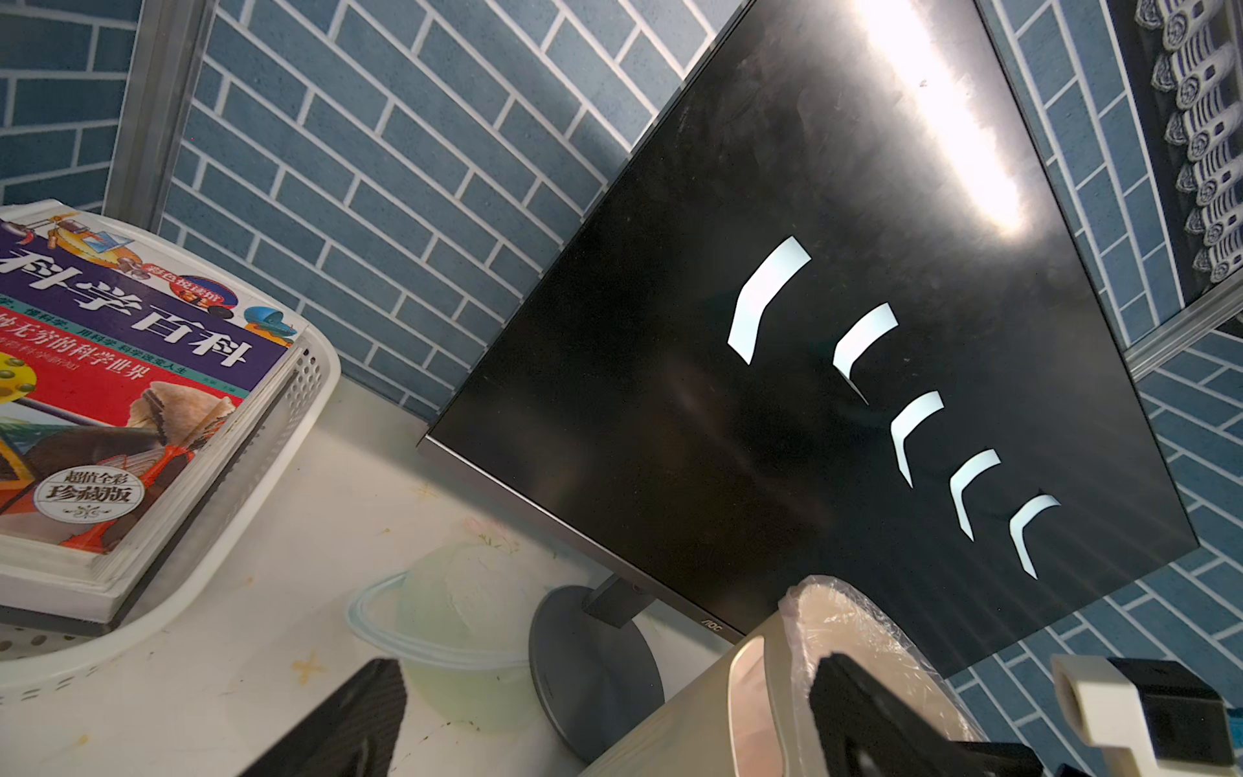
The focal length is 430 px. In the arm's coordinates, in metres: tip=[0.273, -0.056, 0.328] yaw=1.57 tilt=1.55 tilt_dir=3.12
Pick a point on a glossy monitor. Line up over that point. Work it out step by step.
Glossy monitor: pixel (805, 370)
Going straight down, the gripper lands: below the picture
Gap right in the picture ≈ 0.115 m
Gap up in the picture ≈ 0.208 m
Picture right, in the arm's axes = (cos(yaw), sin(yaw)) = (cos(1.57), sin(1.57)) = (0.001, 1.000)
Picture up, in the arm's axes = (-sin(yaw), cos(yaw)) = (-1.000, 0.001)
Move = gap right × picture right + gap up × picture up = 0.115 × (0.001, 1.000) + 0.208 × (-1.000, 0.001) = (-0.208, 0.115) m
Target = tip + move = (0.273, -0.056) + (-0.208, 0.115) = (0.065, 0.059) m
Distance to move = √((-0.208)² + 0.115²) = 0.238 m
Lined up before moving (within 0.02 m)? 0.238 ≥ 0.02, so no
